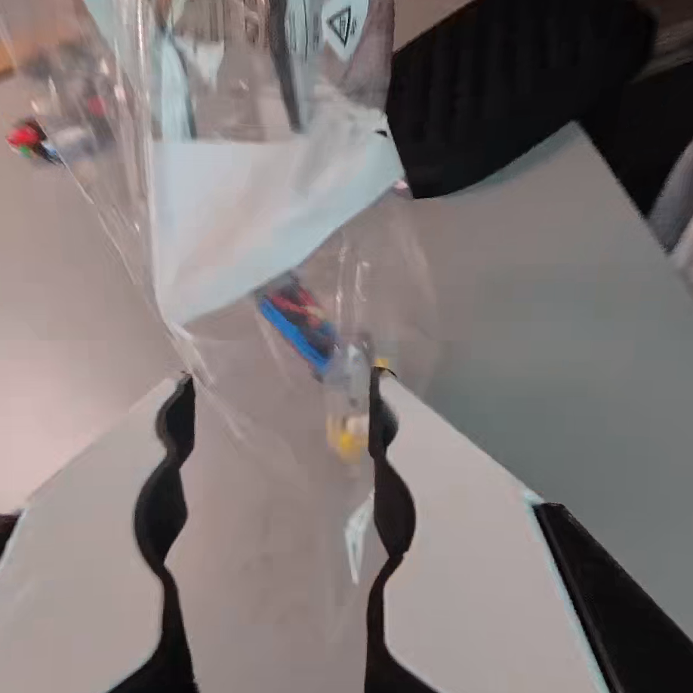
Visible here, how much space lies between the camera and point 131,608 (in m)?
0.07

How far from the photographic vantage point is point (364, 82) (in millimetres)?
165

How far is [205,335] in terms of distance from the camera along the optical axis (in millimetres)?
153

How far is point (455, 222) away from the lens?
1.105ft

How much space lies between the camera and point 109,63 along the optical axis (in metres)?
0.14

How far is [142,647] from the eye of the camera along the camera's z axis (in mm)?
65

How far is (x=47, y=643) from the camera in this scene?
65 millimetres

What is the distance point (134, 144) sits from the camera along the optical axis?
146 millimetres

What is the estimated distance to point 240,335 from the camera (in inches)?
5.88
